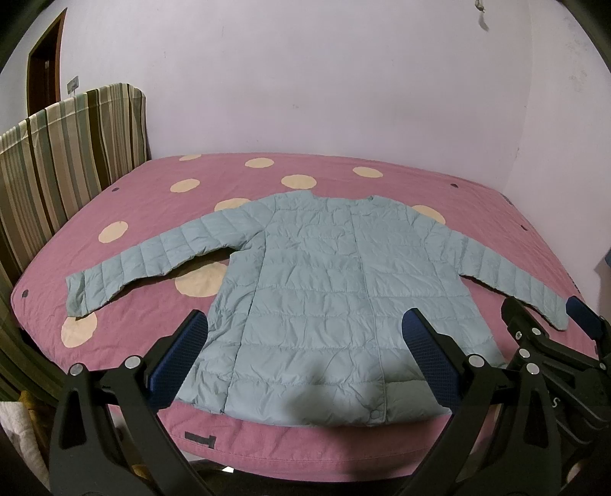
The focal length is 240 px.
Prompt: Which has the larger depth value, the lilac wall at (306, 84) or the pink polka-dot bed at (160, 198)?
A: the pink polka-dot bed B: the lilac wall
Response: B

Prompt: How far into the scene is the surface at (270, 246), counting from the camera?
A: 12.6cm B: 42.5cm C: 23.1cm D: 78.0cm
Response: B

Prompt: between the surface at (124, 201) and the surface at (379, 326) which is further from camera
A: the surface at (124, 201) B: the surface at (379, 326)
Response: A

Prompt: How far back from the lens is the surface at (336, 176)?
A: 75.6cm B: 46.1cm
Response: A

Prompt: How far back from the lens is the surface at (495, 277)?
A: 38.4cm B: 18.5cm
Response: A

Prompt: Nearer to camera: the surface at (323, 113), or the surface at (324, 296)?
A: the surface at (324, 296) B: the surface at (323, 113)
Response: A

